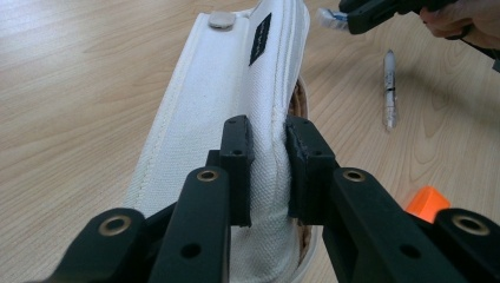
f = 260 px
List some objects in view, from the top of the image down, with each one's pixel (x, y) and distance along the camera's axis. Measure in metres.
white pen: [390, 111]; 0.274 m
orange plastic object: [427, 202]; 0.204 m

